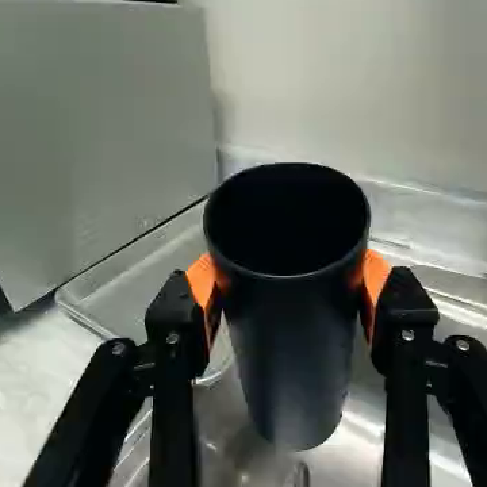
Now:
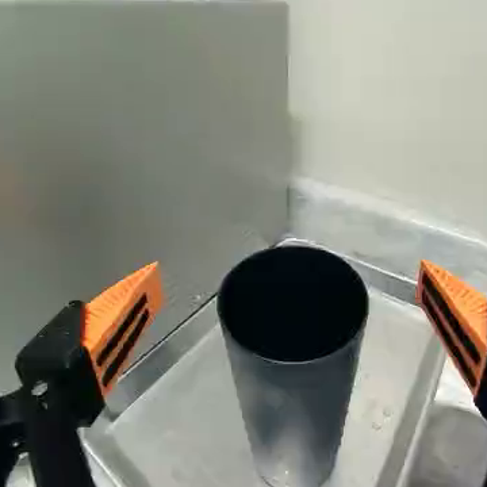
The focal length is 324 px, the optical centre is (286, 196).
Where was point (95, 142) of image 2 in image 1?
[66, 90]
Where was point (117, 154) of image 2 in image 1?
[80, 100]
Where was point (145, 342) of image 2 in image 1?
[105, 246]
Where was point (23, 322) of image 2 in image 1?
[20, 205]
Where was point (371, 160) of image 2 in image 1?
[279, 125]
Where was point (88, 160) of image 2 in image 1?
[62, 101]
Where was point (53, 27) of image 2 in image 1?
[41, 16]
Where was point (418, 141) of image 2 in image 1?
[308, 107]
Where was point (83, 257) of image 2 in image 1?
[59, 168]
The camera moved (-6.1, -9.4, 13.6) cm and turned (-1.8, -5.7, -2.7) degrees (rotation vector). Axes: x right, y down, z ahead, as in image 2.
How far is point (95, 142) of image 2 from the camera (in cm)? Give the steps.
Same point in image 1: (66, 90)
Lens distortion: small
Corrected for the turn = (66, 90) rotated by (1.8, 5.7, 2.7) degrees = (113, 76)
Parallax in y = 76 - 142 = -66 px
Pixels from centre = 76 - 196 = -120 px
Depth = (focal length * move down - pixels from centre * move ahead) / parallax = (324 * (-9.4) - (-120) * 13.6) / (-66) = (-3045.6 - (-1632)) / (-66) = -1413.6 / (-66) = 21.4 cm
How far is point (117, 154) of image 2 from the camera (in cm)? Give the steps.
Same point in image 1: (80, 100)
Lens distortion: small
Corrected for the turn = (80, 100) rotated by (1.8, 5.7, 2.7) degrees = (126, 86)
Parallax in y = 86 - 154 = -68 px
Pixels from centre = 86 - 196 = -110 px
Depth = (focal length * move down - pixels from centre * move ahead) / parallax = (324 * (-9.4) - (-110) * 13.6) / (-68) = (-3045.6 - (-1496)) / (-68) = -1549.6 / (-68) = 22.8 cm
